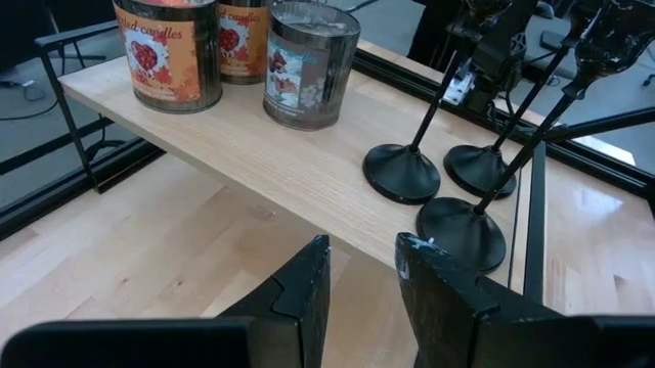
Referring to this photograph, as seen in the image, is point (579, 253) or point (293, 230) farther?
point (579, 253)

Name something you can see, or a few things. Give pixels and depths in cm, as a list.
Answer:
- holders (403,171): 26.7 cm

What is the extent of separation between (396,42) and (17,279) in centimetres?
299.9

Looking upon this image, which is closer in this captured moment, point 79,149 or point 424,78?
point 79,149

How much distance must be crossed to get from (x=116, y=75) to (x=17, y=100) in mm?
1933

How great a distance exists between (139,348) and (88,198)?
1.395ft

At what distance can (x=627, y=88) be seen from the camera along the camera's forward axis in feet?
11.242

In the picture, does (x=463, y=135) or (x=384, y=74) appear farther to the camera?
(x=384, y=74)

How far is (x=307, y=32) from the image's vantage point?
0.798ft

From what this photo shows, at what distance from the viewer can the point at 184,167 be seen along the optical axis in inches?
17.30

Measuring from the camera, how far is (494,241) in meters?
0.238

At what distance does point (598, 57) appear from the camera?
0.469ft

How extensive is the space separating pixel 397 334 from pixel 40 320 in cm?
32.6

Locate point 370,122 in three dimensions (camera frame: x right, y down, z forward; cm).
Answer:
(4.1, -6.6, 33.6)

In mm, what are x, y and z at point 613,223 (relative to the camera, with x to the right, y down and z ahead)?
(472, 60, 546)

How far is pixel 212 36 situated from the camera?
25.9 cm

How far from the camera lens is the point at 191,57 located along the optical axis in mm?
256

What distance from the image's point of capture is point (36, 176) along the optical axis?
136.5 centimetres
